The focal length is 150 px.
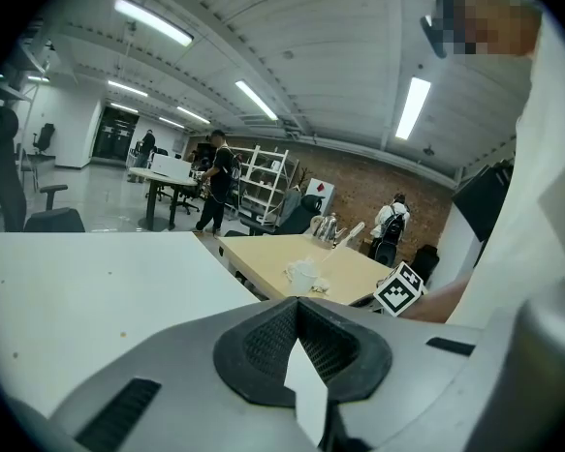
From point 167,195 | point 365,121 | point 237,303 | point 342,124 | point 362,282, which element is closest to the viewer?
point 237,303

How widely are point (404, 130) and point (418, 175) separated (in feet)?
5.296

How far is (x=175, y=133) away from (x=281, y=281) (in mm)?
6817

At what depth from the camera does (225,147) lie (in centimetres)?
180.9

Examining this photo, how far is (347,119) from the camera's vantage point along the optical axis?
2403 millimetres

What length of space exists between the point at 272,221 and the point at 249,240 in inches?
127.78

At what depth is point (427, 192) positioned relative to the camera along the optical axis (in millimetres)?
2311

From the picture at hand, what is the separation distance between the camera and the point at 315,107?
245.0 centimetres

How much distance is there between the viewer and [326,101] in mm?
2126

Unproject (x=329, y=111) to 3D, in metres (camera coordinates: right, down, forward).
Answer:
(0.910, -2.298, 2.399)

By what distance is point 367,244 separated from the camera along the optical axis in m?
2.716

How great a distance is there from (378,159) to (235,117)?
423.6cm

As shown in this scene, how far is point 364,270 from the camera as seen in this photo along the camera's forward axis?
2.391 ft

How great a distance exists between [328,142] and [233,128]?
3.578m

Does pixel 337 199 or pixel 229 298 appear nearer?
pixel 229 298

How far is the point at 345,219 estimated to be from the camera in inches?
126.66

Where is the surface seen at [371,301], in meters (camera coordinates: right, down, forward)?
(0.202, 0.175, 0.279)

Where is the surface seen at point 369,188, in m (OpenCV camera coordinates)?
(1.974, -0.871, 2.955)

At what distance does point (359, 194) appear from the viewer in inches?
121.04

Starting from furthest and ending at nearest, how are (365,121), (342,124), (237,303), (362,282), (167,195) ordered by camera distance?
(167,195) → (342,124) → (365,121) → (362,282) → (237,303)

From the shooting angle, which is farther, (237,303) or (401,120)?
(401,120)

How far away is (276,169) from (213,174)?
1.927 metres
